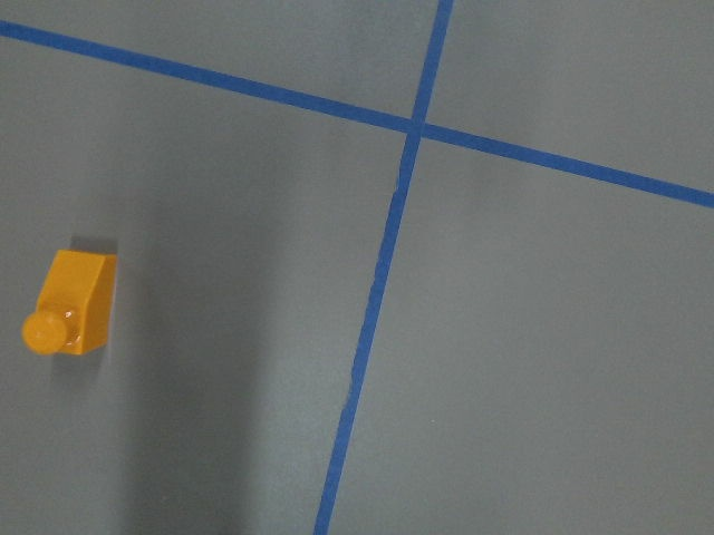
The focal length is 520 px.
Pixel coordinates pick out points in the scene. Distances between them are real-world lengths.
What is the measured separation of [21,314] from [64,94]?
6.05 inches

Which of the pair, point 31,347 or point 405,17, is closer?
point 31,347

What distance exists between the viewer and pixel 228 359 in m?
0.36

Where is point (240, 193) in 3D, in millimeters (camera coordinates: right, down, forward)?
(-81, -50, 356)

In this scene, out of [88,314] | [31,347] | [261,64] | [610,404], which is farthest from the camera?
[610,404]

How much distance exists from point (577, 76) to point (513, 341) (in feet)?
0.63

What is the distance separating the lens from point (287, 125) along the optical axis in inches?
13.96

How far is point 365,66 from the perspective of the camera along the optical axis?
0.35 metres

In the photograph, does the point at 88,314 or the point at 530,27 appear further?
the point at 530,27

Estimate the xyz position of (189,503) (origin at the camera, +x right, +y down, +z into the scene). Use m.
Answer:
(-0.120, 0.169, 0.367)

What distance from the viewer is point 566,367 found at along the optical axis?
374mm

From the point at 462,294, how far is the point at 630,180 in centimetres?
14.5

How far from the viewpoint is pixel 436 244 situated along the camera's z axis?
14.33 inches

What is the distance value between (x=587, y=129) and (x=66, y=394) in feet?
1.34

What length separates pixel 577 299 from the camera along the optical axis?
371 millimetres

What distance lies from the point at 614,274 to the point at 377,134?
0.647 ft

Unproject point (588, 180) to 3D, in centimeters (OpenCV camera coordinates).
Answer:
(16.3, -6.1, 36.6)

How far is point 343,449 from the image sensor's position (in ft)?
1.21

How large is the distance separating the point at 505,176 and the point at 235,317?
0.701 ft

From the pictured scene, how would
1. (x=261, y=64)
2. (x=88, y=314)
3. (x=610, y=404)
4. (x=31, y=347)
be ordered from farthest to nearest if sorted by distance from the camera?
(x=610, y=404), (x=261, y=64), (x=88, y=314), (x=31, y=347)

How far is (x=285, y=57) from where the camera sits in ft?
1.15

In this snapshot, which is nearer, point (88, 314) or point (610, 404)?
point (88, 314)

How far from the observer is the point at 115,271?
0.35 meters
